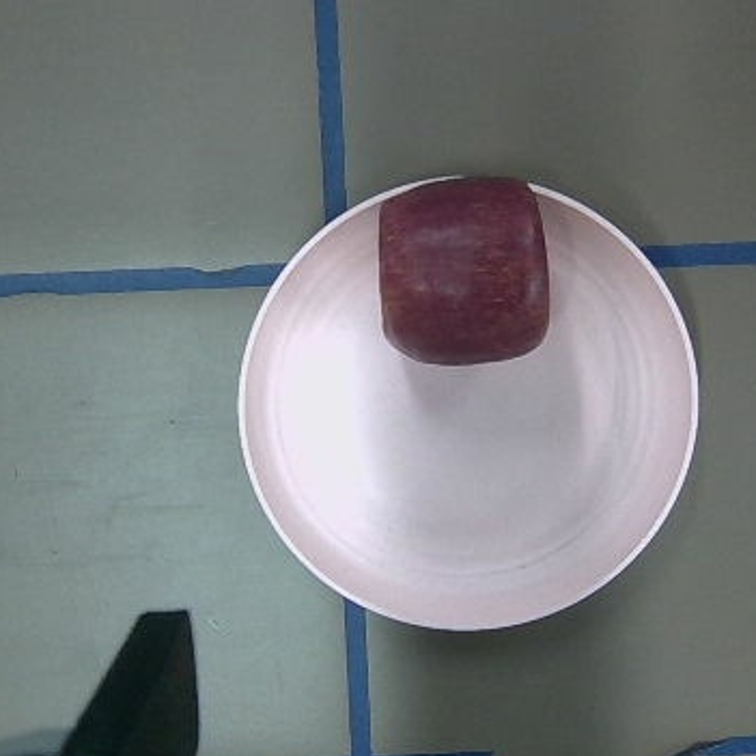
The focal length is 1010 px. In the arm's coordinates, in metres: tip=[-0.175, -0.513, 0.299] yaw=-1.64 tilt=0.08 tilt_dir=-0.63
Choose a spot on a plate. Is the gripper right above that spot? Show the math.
Plate: pixel (459, 498)
Where the gripper would land: (435, 388)
Offset right in the picture ≈ 0.010 m
Offset up in the picture ≈ -0.051 m
Picture right, in the arm's axes = (cos(yaw), sin(yaw)) = (cos(-1.64), sin(-1.64)) = (-0.069, -0.998)
Picture up, in the arm's axes = (-sin(yaw), cos(yaw)) = (0.998, -0.069)
Move = offset right × picture right + offset up × picture up = 0.010 × (-0.069, -0.998) + (-0.051) × (0.998, -0.069) = (-0.052, -0.006) m
Target = tip + move = (-0.175, -0.513) + (-0.052, -0.006) = (-0.227, -0.519) m
Distance to move = √((-0.052)² + (-0.006)²) = 0.052 m
Lined up (within 0.02 m)? 0.052 ≥ 0.02, so no
